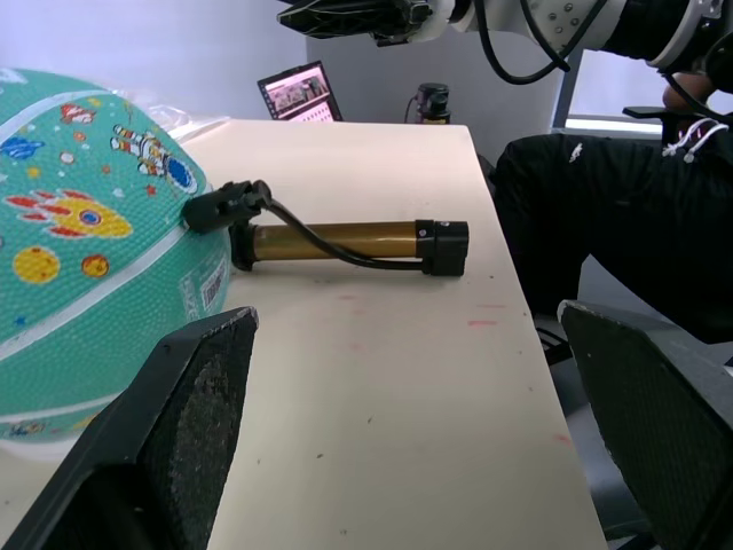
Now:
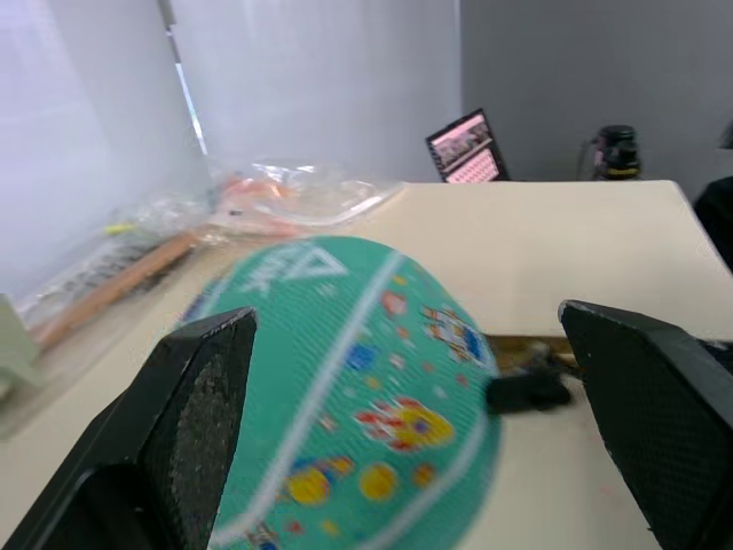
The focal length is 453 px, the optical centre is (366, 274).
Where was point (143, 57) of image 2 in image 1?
out of view
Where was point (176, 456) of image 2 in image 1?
on the gripper
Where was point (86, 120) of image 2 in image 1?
out of view
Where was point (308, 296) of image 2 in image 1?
out of view
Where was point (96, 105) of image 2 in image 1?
out of view
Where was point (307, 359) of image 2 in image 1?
out of view
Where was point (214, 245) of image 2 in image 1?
out of view
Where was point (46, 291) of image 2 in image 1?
out of view
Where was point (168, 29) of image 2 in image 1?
out of view
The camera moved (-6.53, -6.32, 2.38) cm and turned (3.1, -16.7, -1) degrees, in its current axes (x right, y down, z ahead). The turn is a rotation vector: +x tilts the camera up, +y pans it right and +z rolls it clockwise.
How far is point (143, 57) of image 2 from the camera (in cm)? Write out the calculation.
In image 1: out of view, so can't triangulate
Estimated depth: about 77.2 cm
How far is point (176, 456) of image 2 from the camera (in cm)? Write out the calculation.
In image 1: it moves with the camera, so can't triangulate
Estimated depth: about 6.2 cm
